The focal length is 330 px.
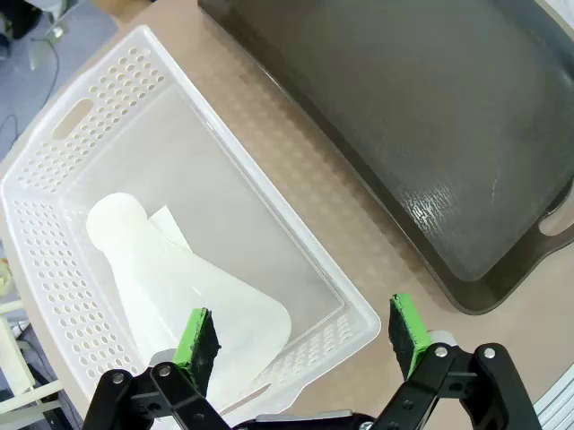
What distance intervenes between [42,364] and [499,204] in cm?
182.2

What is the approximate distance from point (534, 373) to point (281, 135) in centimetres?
31.7

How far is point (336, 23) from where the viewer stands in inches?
10.58

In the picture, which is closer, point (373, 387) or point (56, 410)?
point (373, 387)

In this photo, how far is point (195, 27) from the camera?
0.296 meters

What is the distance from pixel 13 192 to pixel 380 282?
13.82 inches

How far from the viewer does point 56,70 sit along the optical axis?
1.370 m

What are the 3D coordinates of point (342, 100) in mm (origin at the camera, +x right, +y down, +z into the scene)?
(47, -100, 259)

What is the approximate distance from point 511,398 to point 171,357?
0.377 ft

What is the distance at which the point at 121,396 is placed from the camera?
3.21 inches

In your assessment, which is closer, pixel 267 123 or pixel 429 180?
pixel 429 180

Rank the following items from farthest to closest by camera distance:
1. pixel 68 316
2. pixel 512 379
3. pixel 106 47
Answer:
pixel 106 47
pixel 68 316
pixel 512 379

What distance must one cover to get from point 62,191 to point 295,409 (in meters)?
0.322

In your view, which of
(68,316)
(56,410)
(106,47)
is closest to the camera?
(68,316)

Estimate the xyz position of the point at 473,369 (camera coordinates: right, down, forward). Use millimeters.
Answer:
(62, 50, 88)

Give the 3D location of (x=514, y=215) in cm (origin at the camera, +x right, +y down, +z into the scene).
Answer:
(19.0, -0.3, 22.5)

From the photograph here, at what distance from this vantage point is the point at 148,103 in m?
0.291

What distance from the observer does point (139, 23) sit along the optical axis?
311 millimetres

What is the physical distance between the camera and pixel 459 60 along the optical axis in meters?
0.246

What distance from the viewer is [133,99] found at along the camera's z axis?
27.6 cm

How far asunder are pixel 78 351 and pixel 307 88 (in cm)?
29.5

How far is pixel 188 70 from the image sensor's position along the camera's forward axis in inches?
11.39

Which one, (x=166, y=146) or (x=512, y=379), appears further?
(x=166, y=146)
